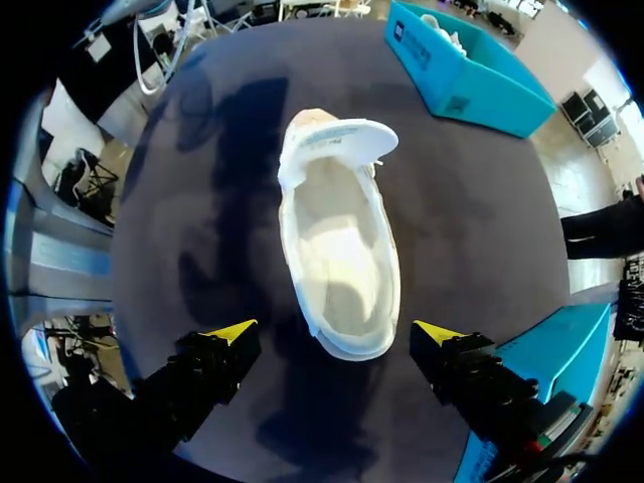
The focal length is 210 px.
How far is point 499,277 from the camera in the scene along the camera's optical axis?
25.2 cm

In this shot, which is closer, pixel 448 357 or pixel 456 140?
pixel 448 357

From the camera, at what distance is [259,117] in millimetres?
290

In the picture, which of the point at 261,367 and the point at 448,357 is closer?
the point at 448,357

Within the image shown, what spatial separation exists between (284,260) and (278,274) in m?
0.02

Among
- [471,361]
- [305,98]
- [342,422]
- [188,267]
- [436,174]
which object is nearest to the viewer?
[471,361]

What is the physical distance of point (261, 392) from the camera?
217 millimetres

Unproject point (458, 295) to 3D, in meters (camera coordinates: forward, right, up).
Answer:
(0.247, 0.165, -0.064)

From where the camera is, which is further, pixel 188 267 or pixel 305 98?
pixel 305 98

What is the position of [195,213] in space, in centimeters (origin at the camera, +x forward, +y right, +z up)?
(25.7, -20.4, 4.9)

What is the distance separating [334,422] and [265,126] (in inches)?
17.63

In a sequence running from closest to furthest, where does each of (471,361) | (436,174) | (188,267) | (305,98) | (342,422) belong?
(471,361)
(342,422)
(188,267)
(436,174)
(305,98)

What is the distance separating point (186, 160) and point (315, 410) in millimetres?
431

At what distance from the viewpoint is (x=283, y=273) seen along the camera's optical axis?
24.6 centimetres

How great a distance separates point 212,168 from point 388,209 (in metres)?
0.27

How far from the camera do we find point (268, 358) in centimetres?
22.7

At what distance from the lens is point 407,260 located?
25.4cm

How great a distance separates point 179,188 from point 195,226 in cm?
8.4

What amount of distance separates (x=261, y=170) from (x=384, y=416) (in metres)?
0.38

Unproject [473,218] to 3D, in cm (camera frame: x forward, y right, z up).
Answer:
(26.7, 20.5, 4.3)

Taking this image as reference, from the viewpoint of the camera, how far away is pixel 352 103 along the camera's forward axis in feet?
0.98

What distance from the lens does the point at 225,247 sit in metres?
0.25

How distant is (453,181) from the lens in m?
0.28
